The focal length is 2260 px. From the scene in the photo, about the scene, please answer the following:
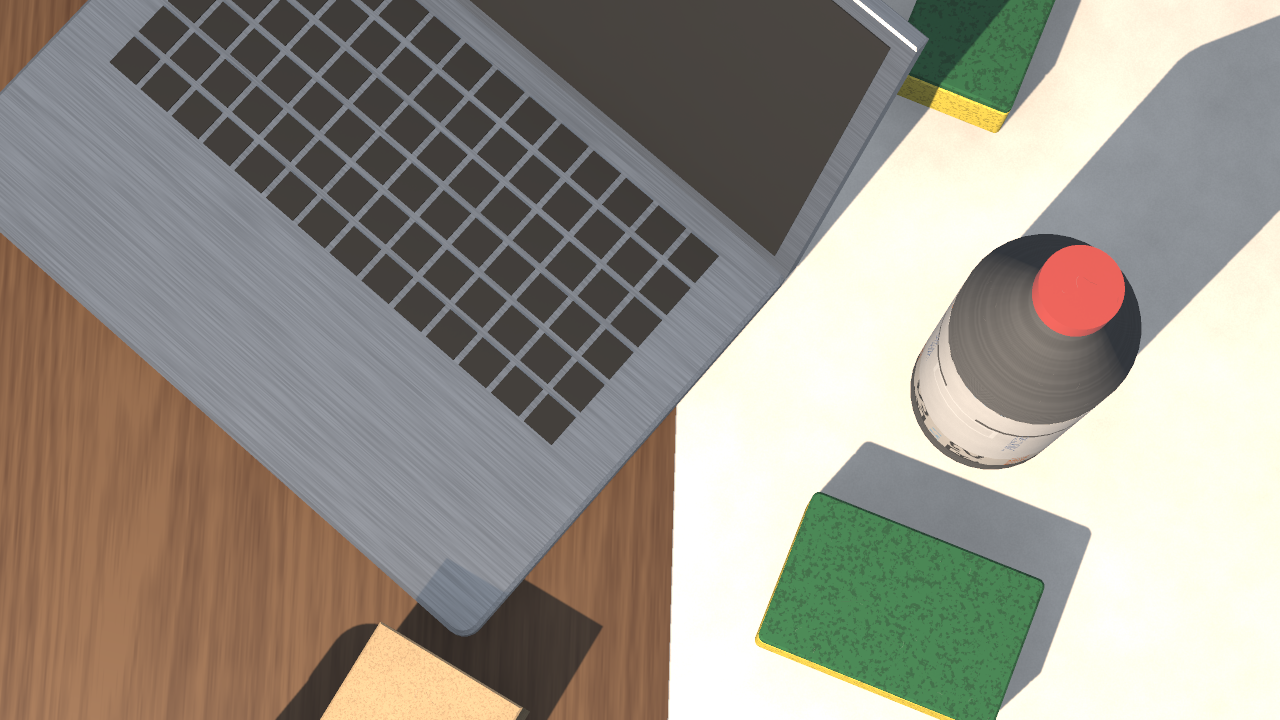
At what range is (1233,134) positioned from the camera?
101.7cm

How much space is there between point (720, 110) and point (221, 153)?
0.754 feet

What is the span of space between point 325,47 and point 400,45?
0.033 metres

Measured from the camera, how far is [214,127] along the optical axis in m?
1.006

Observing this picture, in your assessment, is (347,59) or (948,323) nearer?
(948,323)

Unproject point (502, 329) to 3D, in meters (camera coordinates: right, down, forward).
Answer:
(-0.060, -0.013, 0.988)

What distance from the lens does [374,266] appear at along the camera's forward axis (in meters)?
0.993

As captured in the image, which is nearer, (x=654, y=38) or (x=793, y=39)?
(x=793, y=39)

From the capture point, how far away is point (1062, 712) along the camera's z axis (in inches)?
38.21

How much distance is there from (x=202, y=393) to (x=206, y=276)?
5.2 cm

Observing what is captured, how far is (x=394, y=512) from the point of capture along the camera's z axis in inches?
38.36

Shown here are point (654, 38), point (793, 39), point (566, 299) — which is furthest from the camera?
point (566, 299)

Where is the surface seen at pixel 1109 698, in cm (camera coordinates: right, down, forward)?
(20.1, 14.5, 97.2)

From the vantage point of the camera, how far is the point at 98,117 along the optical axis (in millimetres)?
1007

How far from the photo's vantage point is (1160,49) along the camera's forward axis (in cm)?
102.4

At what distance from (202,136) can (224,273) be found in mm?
63

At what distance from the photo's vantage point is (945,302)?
100.3 cm
